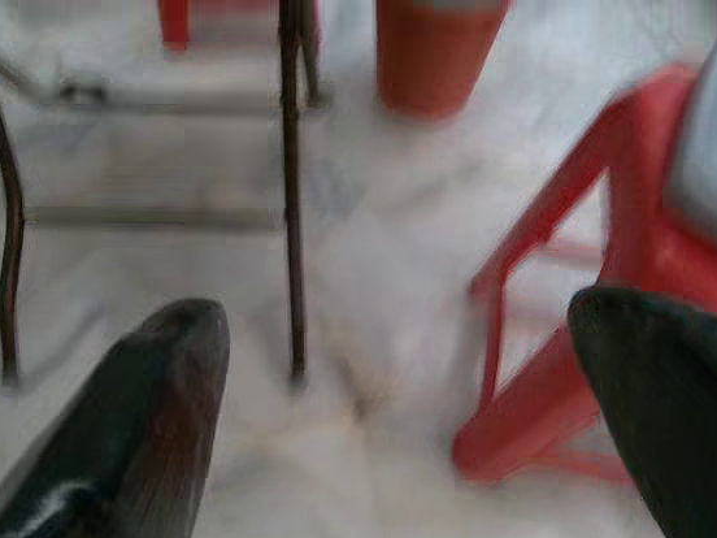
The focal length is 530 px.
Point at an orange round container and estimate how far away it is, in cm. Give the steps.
Position in the image: (439, 51)
Edge pixels: (376, 60), (485, 60)
Size in pixels = 485 - 376 = 109 px
Actual size ≈ 19.9 cm
Depth = focal length * actual size / size in pixels = 530 * 19.9 / 109 = 96.8 cm
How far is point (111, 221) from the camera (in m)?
0.882
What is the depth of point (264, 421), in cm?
77.7
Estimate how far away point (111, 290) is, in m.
0.842
